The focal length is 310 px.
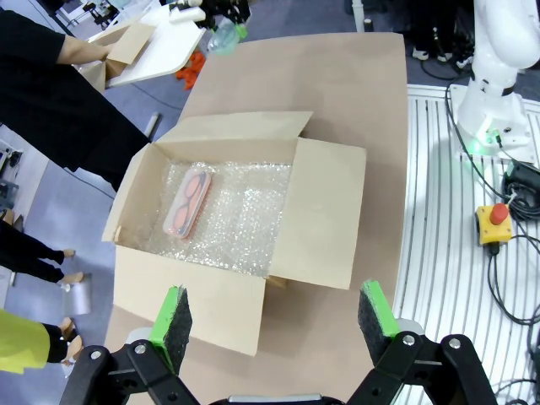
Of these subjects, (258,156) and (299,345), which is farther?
(258,156)

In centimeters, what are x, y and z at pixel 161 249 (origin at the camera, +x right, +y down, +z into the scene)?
(-24.0, 9.4, 64.7)

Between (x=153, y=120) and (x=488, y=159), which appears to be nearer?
(x=488, y=159)

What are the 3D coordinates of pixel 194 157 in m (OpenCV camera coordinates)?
(-0.173, -0.114, 0.683)

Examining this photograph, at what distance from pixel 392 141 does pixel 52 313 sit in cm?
260.6

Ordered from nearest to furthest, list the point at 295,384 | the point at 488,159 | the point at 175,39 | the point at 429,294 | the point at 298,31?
the point at 295,384
the point at 429,294
the point at 488,159
the point at 175,39
the point at 298,31

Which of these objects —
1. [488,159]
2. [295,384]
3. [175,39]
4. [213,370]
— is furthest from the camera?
[175,39]

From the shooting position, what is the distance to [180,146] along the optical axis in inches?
25.82

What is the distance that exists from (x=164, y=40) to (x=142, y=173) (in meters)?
0.777

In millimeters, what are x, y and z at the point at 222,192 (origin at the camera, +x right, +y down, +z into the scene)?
(-103, -31, 657)

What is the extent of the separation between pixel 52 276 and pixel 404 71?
2383 mm

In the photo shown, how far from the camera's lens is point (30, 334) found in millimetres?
1224

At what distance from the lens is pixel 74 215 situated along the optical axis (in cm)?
225.6

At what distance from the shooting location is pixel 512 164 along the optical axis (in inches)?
21.83

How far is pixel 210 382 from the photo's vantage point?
0.510 metres

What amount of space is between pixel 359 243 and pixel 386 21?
2.193 metres

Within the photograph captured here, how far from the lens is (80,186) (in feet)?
7.792

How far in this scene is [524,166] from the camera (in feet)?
1.786

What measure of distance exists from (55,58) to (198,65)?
1691 millimetres

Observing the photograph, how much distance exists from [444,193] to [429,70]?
1.439m

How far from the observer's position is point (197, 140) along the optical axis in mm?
625

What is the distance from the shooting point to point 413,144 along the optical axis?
0.718 m

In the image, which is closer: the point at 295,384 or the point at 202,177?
the point at 295,384
